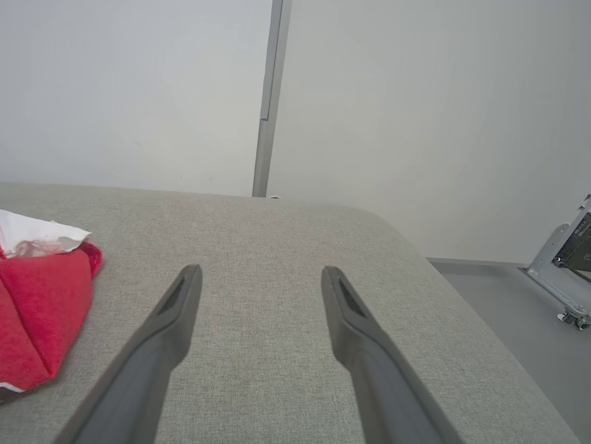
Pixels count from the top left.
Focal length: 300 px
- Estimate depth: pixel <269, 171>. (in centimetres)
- It's about 78.5 centimetres away.
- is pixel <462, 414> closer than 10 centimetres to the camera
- nope
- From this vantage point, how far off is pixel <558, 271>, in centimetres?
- Close to 124.1 centimetres.
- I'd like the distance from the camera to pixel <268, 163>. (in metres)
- That's 0.764 metres.
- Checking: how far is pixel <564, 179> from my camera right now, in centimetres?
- About 95.0 centimetres from the camera.
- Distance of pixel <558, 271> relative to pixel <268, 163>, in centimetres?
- It comes to 122.1 centimetres.
